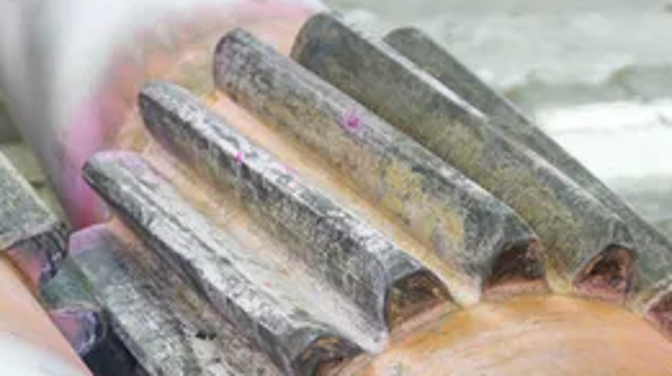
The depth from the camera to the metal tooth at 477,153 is 1.39 metres.
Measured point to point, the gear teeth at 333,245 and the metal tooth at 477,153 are 0.13 metres apart.
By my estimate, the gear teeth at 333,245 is 1.31 metres from the camera.
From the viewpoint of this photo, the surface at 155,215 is 1.42 metres away.
